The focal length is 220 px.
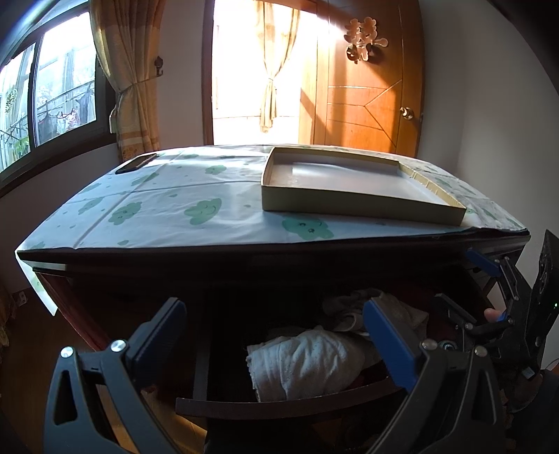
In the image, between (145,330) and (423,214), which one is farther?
(423,214)

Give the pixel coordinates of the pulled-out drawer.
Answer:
(279,405)

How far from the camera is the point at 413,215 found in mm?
222

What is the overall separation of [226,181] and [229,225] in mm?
143

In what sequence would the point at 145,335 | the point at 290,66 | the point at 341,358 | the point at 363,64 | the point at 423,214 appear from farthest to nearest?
the point at 290,66 → the point at 363,64 → the point at 423,214 → the point at 341,358 → the point at 145,335

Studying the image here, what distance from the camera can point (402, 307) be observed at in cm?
22.9

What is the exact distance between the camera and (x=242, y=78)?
215.3 centimetres

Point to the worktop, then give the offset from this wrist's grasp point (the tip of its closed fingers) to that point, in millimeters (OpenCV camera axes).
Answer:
(157, 209), offset (-149, -71, 117)

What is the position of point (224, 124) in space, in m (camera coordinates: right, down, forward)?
(-0.620, -1.467, 2.463)

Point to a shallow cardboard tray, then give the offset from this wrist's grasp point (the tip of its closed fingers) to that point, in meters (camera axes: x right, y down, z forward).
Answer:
[349,204], offset (0.086, -0.071, 0.096)

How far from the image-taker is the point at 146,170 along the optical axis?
416 millimetres

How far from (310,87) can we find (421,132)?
862 millimetres

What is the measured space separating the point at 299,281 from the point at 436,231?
18.5cm

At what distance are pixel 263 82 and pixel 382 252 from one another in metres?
2.89

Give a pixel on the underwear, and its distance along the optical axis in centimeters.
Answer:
[307, 363], 15.0 centimeters

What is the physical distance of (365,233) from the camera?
202 mm

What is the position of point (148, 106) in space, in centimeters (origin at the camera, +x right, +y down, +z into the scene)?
(-60.1, -63.6, 76.5)

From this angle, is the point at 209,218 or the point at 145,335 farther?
the point at 209,218

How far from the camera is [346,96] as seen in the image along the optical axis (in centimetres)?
100.1

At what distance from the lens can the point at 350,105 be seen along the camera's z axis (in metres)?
1.01

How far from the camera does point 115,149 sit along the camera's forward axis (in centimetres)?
80.0
